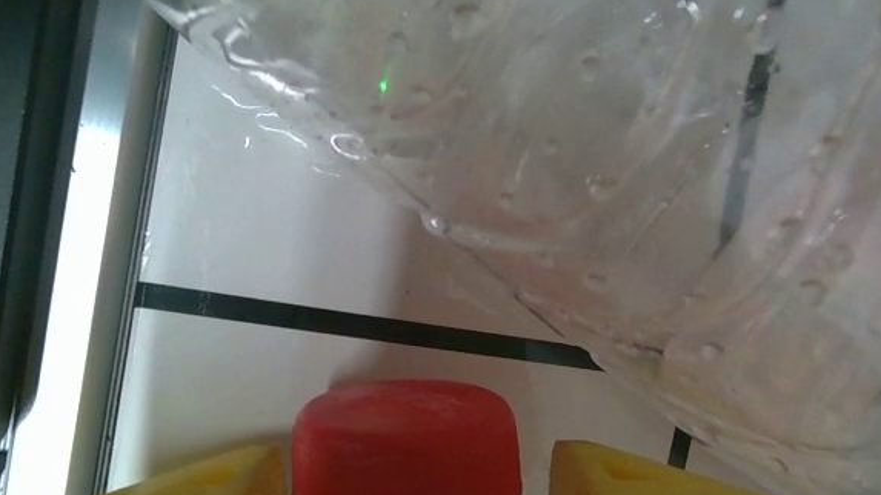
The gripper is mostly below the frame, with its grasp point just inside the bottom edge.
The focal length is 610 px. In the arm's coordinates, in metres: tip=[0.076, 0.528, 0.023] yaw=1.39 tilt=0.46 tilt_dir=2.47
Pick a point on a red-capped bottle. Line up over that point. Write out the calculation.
Red-capped bottle: pixel (406, 449)
Going straight down, the gripper lands at: (415, 471)
Error right in the image ≈ -0.005 m
Error up in the image ≈ 0.011 m
Image right, in the arm's axes = (cos(yaw), sin(yaw)) = (cos(1.39), sin(1.39)) = (0.180, 0.984)
Image up, in the arm's axes = (-sin(yaw), cos(yaw)) = (-0.984, 0.180)
Move = error right × image right + error up × image up = -0.005 × (0.180, 0.984) + 0.011 × (-0.984, 0.180) = (-0.012, -0.003) m
Goal = tip + move = (0.076, 0.528) + (-0.012, -0.003) = (0.064, 0.525) m
Distance to move = √((-0.012)² + (-0.003)²) = 0.012 m
Lined up to begin with (within 0.02 m)? 0.012 < 0.02, so yes
